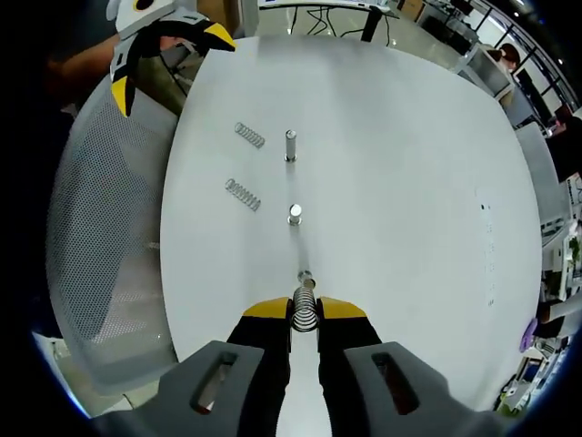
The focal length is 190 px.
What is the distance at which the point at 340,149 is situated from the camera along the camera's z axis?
265mm

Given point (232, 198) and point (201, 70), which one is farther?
point (201, 70)

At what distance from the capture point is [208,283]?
0.712 ft

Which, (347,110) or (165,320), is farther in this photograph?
(347,110)

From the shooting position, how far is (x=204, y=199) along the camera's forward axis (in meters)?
0.24

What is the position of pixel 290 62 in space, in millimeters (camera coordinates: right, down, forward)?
(-18, -315, 309)

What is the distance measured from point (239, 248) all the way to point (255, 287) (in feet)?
0.17

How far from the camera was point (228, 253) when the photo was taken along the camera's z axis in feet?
0.74

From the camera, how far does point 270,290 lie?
0.22 m

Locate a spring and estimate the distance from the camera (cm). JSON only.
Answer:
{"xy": [305, 310], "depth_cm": 11.1}

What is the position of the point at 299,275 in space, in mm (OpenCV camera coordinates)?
(1, 74, 226)

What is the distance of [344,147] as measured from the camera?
26.6 centimetres

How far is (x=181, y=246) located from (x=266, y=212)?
12.9 cm

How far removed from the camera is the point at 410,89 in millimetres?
316

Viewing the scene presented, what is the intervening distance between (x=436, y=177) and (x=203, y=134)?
0.40 metres

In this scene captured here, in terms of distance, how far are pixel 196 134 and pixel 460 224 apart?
1.562ft

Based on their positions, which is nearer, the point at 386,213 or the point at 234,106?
the point at 386,213

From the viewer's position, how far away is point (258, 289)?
219mm
